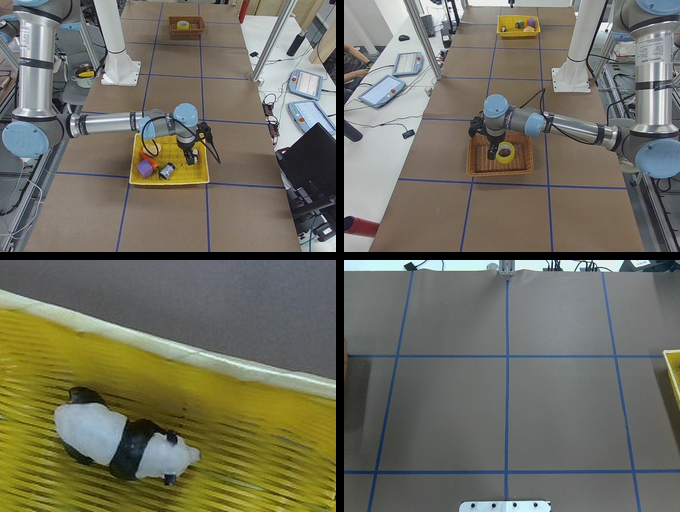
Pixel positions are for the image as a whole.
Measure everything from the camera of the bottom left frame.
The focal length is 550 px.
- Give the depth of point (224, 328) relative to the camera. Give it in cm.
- 34.8 centimetres.
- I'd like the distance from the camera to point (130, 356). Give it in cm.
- About 28.8 centimetres.
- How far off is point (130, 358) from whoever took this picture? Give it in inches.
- It's roughly 11.4 inches from the lens.
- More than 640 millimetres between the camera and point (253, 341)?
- No
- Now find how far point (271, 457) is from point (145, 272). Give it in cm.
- Estimated: 14.0 centimetres.
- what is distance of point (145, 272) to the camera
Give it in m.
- About 0.357 metres.
